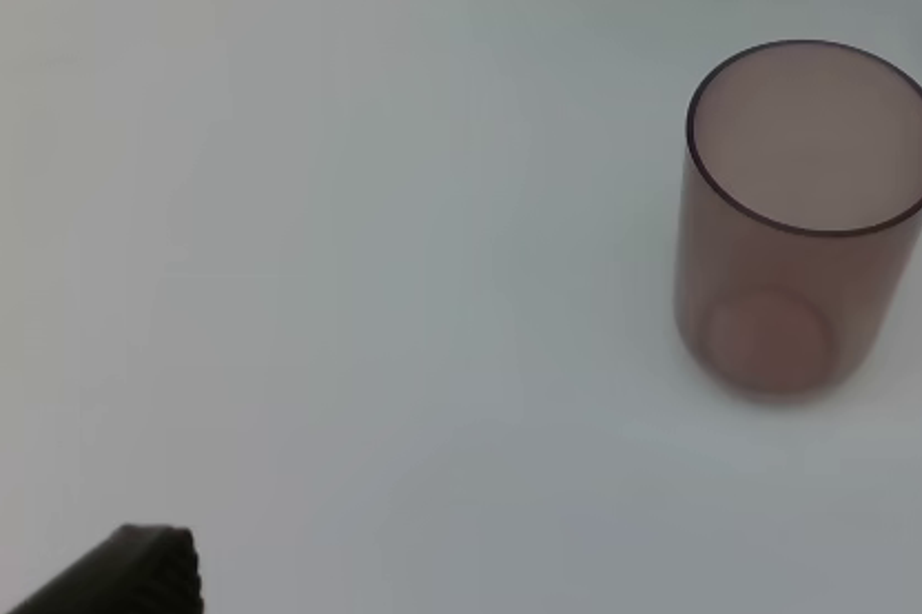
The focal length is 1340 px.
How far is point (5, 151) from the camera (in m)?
0.461
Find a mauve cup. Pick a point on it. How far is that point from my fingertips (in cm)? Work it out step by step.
Where the fingertips would meet: pixel (639, 560), depth: about 12.4 cm
Mauve cup: pixel (816, 165), depth: about 36.9 cm
Ahead = object depth - fingertip depth = 36.9 - 12.4 = 24.5 cm
Right of the fingertips: about 5.5 cm
Down from the fingertips: about -4.9 cm
Distance = sqrt(ahead^2 + right^2 + down^2) = sqrt(24.5^2 + 5.5^2 + (-4.9)^2) = 25.6 cm
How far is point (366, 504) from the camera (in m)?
0.384
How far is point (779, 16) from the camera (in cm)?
51.3
